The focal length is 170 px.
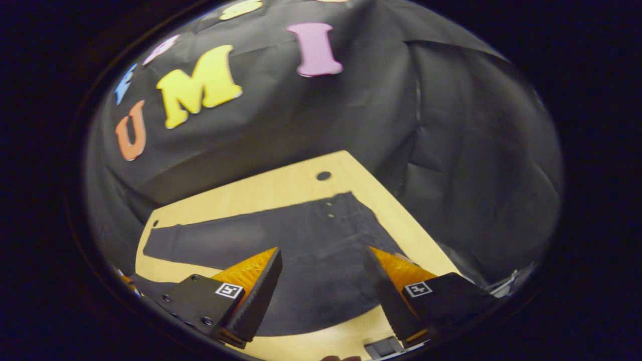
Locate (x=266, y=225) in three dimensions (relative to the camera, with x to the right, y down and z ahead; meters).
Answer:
(-0.138, 0.115, 0.374)

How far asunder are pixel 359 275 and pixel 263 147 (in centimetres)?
56.1

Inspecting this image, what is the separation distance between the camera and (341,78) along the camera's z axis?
1.585ft

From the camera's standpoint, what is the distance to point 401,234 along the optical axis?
0.950 feet

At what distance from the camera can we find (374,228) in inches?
11.91

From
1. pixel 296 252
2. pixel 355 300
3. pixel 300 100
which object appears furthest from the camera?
pixel 300 100

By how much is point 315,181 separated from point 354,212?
21.2 centimetres

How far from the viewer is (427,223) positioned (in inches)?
33.69

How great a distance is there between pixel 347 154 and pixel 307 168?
17.7 cm

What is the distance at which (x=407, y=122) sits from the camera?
2.117 ft

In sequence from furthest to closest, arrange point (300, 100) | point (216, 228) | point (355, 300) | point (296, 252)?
point (300, 100) > point (216, 228) > point (296, 252) > point (355, 300)

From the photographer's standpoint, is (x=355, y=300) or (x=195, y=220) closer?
(x=355, y=300)

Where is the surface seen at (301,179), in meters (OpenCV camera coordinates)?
(-0.069, -0.018, 0.541)

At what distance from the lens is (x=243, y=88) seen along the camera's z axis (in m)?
0.417

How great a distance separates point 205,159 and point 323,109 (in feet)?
1.698

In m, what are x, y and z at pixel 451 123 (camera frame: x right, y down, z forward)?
(0.671, -0.360, 0.583)

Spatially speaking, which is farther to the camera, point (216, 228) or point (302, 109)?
point (302, 109)

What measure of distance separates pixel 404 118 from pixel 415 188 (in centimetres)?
47.5

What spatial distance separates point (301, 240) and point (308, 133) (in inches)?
17.80

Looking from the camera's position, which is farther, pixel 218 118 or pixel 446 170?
pixel 446 170

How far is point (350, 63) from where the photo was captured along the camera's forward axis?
1.463ft

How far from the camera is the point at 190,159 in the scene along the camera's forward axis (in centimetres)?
49.7

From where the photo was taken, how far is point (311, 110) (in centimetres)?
53.8
